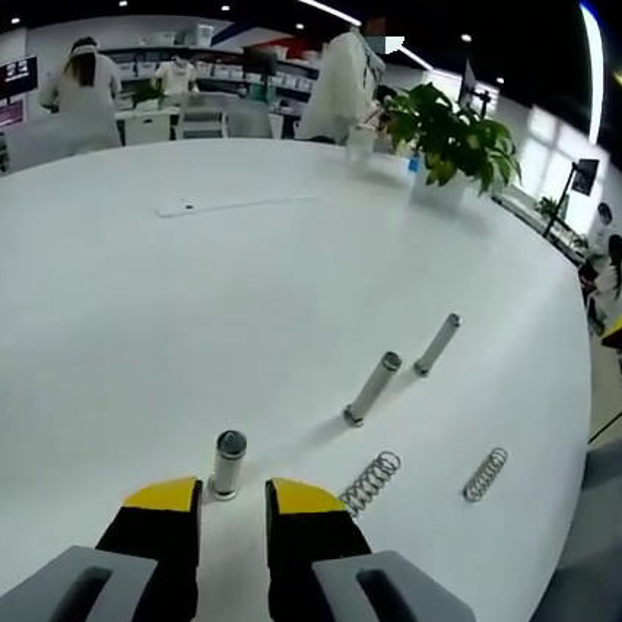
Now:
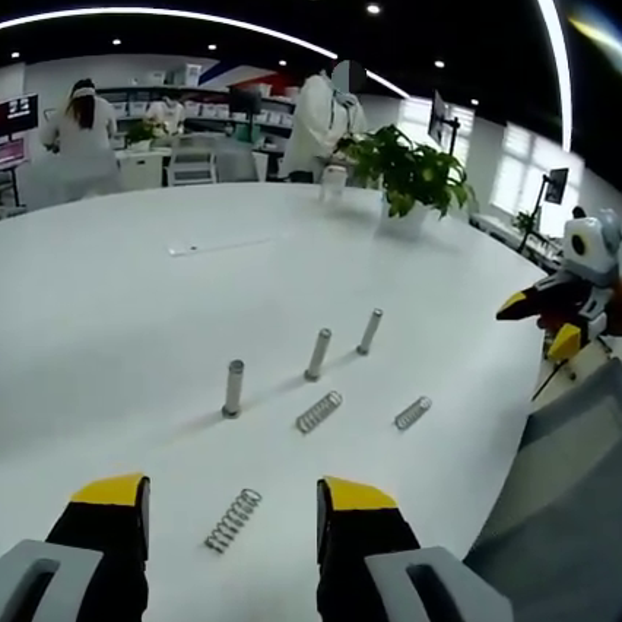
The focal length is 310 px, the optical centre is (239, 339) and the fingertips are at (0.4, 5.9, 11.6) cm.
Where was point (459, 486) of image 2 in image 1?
[529, 571]
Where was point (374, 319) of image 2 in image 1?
[449, 328]
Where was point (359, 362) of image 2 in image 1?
[419, 388]
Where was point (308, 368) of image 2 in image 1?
[352, 405]
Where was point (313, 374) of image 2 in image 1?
[358, 415]
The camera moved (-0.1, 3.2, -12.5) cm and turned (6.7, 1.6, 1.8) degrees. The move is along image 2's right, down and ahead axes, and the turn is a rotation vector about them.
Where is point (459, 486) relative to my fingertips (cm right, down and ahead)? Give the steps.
Match in image 1: (529, 571)
Lens distortion: too large to triangulate
Depth by eye ~ 20.6 cm
Right of the camera ~ 20.2 cm
Down from the camera ~ 13.5 cm
Offset = (right, down, depth) - fingertips = (20.2, 13.5, 20.6) - (0.4, 5.9, 11.6) = (19.8, 7.6, 9.0) cm
Between the fingers? no
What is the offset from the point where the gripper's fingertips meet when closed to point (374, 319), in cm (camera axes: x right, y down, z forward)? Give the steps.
Match in image 1: (449, 328)
Lens distortion: too large to triangulate
Depth by eye ~ 31.7 cm
Right of the camera ~ 14.9 cm
Down from the camera ~ -2.3 cm
Offset = (right, down, depth) - fingertips = (14.9, -2.3, 31.7) - (0.4, 5.9, 11.6) = (14.5, -8.2, 20.1) cm
Between the fingers? no
